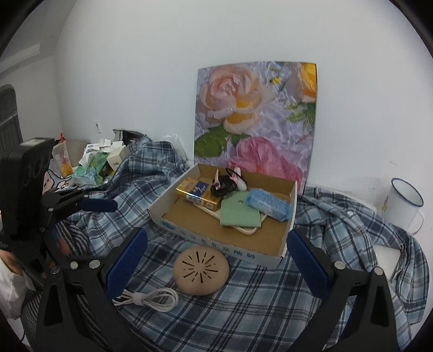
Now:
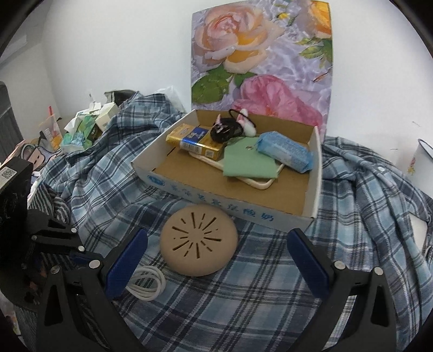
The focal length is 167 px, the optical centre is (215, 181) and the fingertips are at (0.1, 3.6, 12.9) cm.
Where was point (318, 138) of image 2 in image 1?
[296, 192]
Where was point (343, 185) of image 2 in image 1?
[315, 229]
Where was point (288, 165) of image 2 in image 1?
[270, 216]
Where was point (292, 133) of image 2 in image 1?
[276, 187]
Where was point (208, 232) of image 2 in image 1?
[208, 266]
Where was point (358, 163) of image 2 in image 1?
[328, 211]
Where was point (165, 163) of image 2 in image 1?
[172, 209]
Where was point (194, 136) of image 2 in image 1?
[197, 190]
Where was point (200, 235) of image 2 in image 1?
[202, 267]
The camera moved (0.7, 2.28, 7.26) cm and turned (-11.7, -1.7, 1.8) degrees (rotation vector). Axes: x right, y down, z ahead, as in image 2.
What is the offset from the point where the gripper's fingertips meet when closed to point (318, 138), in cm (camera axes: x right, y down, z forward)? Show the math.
Match in image 1: (296, 192)
Lens distortion: too large to triangulate
Depth by eye ~ 20.4 cm
Right of the camera ~ 14.9 cm
Down from the camera ~ -6.1 cm
Offset = (right, down, depth) - fingertips = (14.9, -6.1, 20.4) - (0.1, 3.6, 12.9) = (14.8, -9.7, 7.5) cm
Between the fingers? no
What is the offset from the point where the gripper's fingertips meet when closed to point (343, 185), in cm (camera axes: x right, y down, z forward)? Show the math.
Match in image 1: (315, 229)
Lens distortion: too large to triangulate
Depth by eye ~ 18.5 cm
Right of the camera ~ 18.1 cm
Down from the camera ~ 0.6 cm
Offset = (right, down, depth) - fingertips = (18.1, 0.6, 18.5) - (0.1, 3.6, 12.9) = (18.0, -3.0, 5.6) cm
Between the fingers? no
